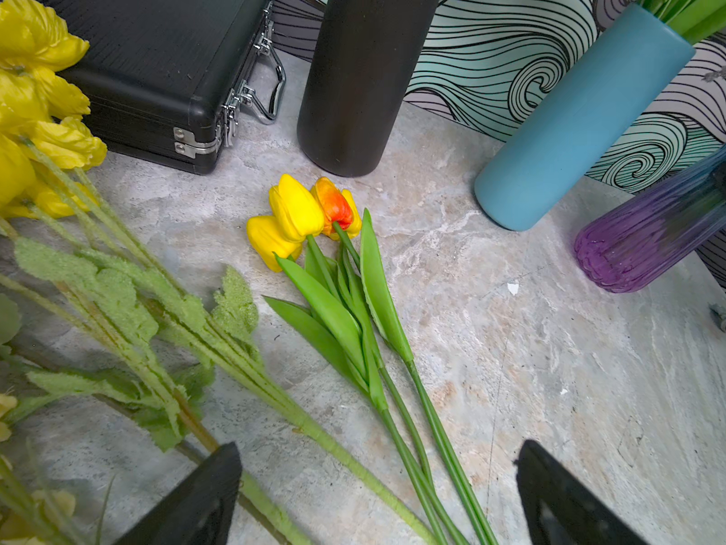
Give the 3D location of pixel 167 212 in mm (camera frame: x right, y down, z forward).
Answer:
(-160, -46, 261)

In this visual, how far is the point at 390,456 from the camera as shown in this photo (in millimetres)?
216

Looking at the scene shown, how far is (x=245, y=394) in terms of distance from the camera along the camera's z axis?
208 mm

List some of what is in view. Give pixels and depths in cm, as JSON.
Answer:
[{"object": "case latches", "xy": [235, 103], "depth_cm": 29.7}]

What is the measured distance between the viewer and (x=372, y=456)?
8.37 inches

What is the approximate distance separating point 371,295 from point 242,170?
180mm

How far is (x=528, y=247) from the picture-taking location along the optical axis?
410mm

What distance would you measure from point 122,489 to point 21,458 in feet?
0.17

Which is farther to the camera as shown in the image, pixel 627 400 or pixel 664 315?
pixel 664 315

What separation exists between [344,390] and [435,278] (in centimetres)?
15.1

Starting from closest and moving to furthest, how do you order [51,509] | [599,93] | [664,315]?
[51,509], [599,93], [664,315]

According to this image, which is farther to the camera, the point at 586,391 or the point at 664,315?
the point at 664,315

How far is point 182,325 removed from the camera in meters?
0.20

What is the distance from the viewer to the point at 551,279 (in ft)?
1.28

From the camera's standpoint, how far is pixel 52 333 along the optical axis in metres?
0.19

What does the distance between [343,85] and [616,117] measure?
0.27 m

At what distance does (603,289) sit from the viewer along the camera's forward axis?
0.42 m

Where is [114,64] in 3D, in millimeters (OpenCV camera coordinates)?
(-183, -144, 238)
